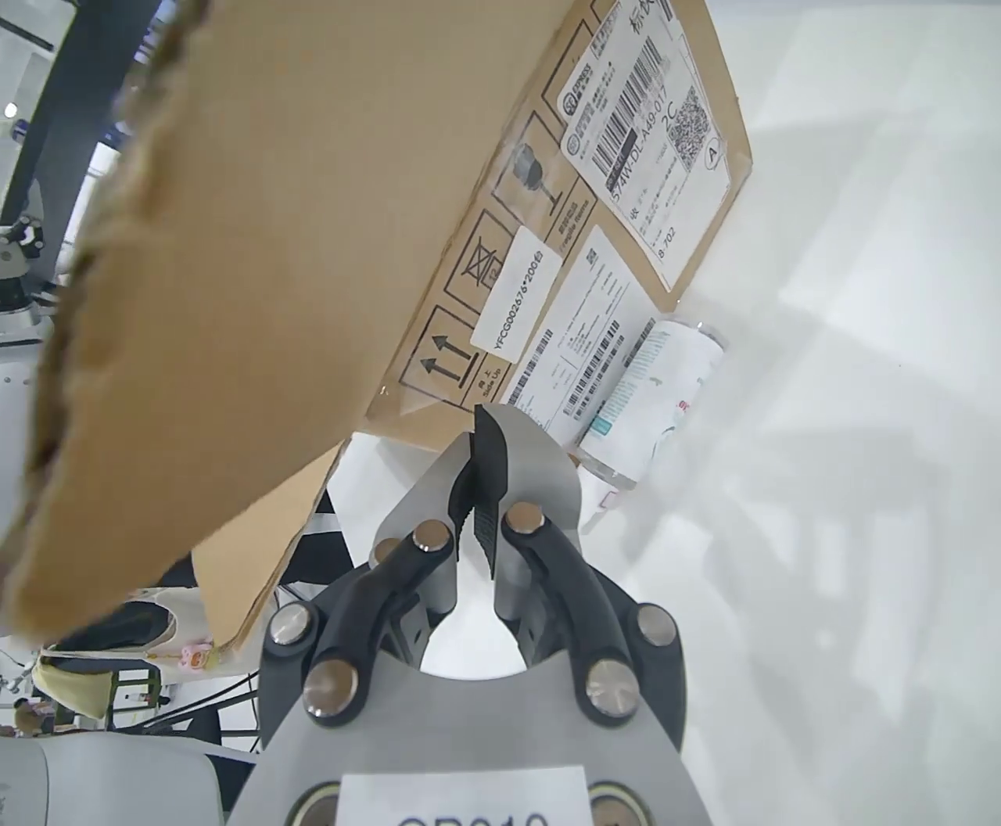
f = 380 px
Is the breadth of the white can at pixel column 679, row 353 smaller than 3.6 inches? Yes
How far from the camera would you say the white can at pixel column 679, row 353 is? 20.5 centimeters
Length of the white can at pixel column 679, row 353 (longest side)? 10.4 centimeters
